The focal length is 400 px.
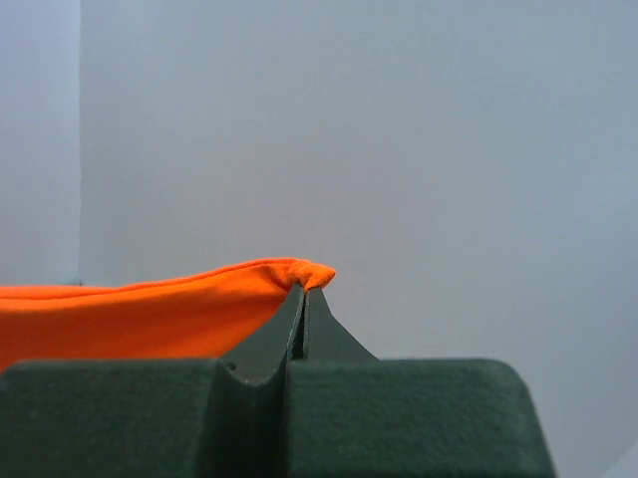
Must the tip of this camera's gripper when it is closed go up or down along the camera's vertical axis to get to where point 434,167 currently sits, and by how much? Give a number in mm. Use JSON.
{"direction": "up", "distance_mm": 127}

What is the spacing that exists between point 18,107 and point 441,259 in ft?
2.734

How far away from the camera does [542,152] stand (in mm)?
504

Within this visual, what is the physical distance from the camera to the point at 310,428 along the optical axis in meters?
0.031

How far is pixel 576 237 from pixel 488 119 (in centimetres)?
19.5

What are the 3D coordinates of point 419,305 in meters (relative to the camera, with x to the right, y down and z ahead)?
(0.162, 0.104, 0.650)

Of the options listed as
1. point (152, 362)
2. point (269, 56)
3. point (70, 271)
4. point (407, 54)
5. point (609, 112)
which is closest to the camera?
point (152, 362)

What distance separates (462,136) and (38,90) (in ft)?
2.629

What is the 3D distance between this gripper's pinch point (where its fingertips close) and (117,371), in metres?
0.116

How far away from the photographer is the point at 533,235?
539 millimetres

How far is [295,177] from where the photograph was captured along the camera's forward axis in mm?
676

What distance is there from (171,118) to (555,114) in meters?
0.641

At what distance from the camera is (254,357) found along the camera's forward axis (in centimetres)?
8.1

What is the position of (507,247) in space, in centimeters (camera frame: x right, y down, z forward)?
(26.6, 0.8, 55.9)

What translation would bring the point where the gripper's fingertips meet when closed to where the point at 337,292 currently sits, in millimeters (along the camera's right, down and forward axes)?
(35, 71, 561)

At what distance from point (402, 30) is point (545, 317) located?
1.487 feet

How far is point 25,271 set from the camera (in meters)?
0.914

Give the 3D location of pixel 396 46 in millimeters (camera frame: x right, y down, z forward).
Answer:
(104, -271, 543)

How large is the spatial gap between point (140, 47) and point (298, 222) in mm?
447

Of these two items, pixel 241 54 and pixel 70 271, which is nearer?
pixel 241 54

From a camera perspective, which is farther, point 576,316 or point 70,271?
point 70,271

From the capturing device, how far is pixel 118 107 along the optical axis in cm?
80.1

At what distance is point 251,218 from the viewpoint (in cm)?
74.4

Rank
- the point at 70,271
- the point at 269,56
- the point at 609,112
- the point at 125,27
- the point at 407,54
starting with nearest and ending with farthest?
the point at 609,112, the point at 407,54, the point at 269,56, the point at 125,27, the point at 70,271

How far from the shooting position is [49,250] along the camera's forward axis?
945 millimetres

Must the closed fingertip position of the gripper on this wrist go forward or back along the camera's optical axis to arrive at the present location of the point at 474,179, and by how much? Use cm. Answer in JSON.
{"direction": "forward", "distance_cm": 40.2}

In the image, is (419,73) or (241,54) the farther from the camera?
(241,54)
